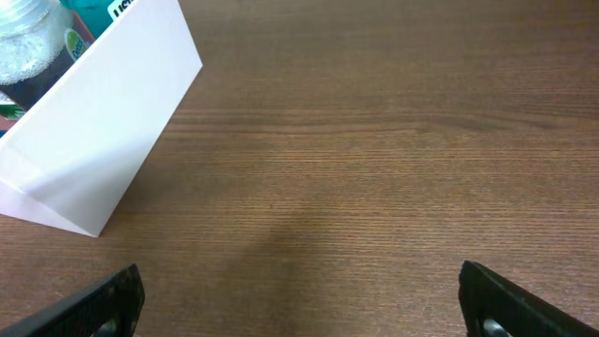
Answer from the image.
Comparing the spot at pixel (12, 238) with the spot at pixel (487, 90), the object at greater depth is the spot at pixel (487, 90).
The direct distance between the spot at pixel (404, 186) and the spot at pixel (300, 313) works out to 11.0 cm.
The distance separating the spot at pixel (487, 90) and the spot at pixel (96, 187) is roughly 31.3 cm.
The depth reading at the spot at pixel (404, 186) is 22.3 cm.
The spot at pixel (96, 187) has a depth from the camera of 20.8 cm.
